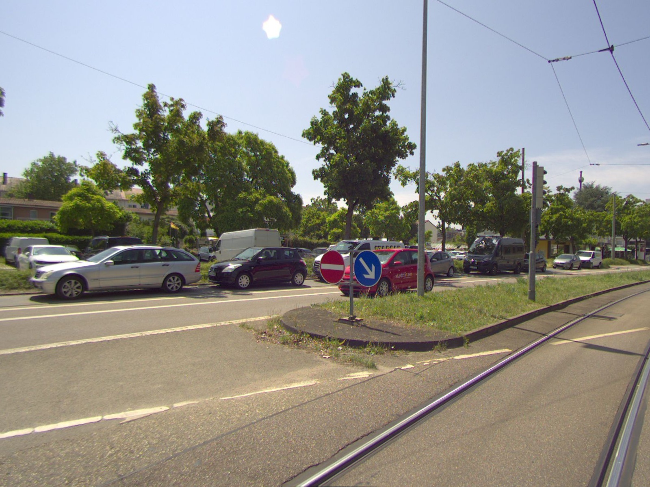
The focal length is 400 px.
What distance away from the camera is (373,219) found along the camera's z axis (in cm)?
6121

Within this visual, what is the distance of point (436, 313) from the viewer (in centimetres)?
730

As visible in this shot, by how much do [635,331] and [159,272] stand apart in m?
12.2

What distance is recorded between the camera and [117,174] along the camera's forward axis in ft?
44.7

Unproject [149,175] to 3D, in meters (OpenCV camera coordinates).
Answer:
(-6.69, -2.51, 15.61)

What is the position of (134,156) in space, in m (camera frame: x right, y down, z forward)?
(-6.95, -3.07, 14.94)

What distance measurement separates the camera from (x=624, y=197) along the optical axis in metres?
65.7

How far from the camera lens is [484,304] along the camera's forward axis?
359 inches

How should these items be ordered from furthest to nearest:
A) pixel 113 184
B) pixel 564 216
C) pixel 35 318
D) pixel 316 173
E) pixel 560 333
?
pixel 564 216
pixel 316 173
pixel 113 184
pixel 35 318
pixel 560 333

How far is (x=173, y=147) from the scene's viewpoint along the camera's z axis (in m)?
13.8

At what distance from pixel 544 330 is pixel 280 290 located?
28.7 ft

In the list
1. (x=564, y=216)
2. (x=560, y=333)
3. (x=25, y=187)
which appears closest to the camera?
(x=560, y=333)

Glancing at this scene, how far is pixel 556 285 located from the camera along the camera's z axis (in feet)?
45.9

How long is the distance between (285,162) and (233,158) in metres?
8.60

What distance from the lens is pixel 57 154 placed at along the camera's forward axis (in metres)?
80.3

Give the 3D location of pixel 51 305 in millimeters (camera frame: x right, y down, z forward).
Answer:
(-6637, 1454, 10004)

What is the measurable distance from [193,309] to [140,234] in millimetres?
46732

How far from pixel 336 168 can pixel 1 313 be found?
1426 centimetres

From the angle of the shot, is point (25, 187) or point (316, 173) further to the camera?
point (25, 187)

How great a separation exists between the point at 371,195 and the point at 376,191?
1292mm

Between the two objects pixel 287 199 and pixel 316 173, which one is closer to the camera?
pixel 316 173

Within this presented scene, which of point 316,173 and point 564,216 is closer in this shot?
point 316,173

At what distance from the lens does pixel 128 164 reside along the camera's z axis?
48.1 ft
